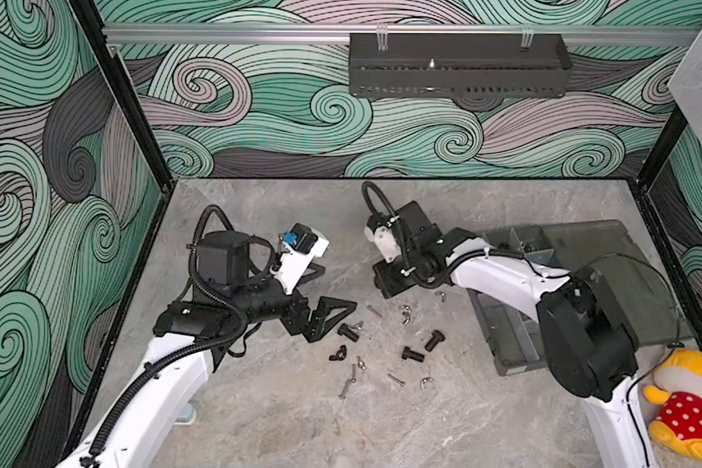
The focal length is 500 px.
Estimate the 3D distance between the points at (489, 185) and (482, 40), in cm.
38.2
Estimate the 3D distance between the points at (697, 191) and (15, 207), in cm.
127.8
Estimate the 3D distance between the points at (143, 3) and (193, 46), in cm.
11.3
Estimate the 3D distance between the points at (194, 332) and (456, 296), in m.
0.595
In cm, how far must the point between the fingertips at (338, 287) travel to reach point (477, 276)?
22.1
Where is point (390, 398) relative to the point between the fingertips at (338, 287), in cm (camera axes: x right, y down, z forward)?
8.2, 21.0, 11.2
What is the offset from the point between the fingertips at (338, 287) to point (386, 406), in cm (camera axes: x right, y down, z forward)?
7.5, 22.2, 10.4
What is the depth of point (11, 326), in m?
0.766
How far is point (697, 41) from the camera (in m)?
0.934
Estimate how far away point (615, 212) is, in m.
1.186
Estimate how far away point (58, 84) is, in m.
0.875
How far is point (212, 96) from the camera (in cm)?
110.3
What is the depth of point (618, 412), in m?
0.590
